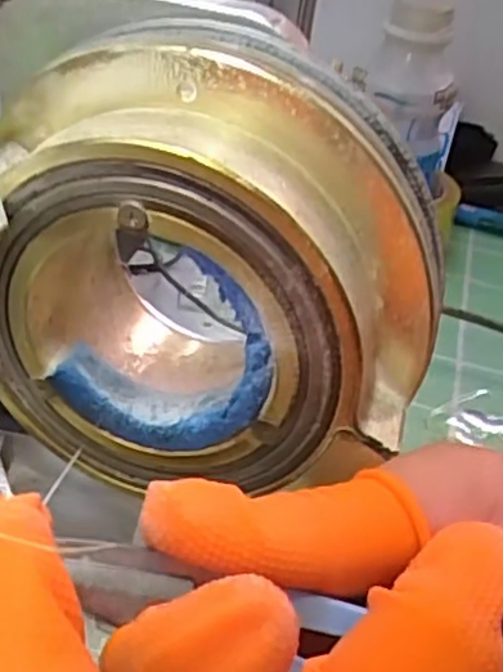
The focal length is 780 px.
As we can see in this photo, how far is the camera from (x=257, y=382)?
0.175m

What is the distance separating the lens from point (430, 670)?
115 millimetres

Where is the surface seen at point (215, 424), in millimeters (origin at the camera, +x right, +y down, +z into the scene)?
(-9, 21, 185)

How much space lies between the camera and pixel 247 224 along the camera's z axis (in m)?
0.153

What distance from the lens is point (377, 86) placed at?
1.524 ft

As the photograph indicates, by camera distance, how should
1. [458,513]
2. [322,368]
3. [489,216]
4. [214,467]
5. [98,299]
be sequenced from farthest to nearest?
[489,216] → [98,299] → [214,467] → [322,368] → [458,513]

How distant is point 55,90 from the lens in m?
0.170

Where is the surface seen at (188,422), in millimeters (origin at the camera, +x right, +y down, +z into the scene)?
(-15, 21, 189)

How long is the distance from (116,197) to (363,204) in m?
0.051

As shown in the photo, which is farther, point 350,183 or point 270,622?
point 350,183

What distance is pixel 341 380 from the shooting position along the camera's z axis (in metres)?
0.167

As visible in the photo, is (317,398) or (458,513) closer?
(458,513)

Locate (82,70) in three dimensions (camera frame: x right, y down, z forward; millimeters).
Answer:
(-36, -57, 166)

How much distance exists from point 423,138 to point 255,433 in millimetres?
341

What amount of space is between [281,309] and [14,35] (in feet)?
0.314

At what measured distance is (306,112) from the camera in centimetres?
15.8

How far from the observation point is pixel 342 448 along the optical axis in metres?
0.177

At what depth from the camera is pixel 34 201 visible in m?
0.164

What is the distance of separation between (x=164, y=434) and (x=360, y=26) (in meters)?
0.771

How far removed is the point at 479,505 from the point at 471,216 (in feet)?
1.516

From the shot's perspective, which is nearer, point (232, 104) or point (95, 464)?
point (232, 104)

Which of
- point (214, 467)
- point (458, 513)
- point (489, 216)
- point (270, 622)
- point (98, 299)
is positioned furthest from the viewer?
point (489, 216)

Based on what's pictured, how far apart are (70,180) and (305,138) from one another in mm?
49
